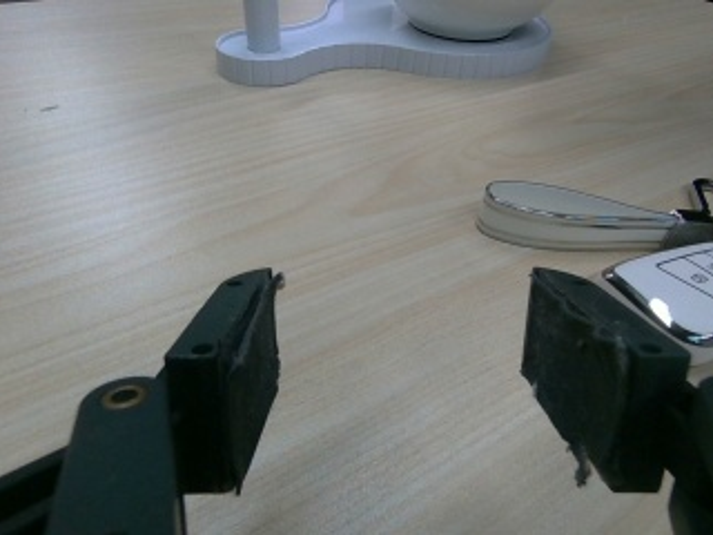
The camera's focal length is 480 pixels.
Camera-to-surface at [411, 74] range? The depth is 305 millimetres.
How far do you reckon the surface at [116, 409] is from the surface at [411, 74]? 288 millimetres or so.
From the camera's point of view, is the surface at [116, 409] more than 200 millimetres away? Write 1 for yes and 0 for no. 0
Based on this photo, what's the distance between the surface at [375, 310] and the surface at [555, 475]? roughly 70 millimetres
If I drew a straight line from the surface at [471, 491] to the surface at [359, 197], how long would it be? That's roughly 127 millimetres.
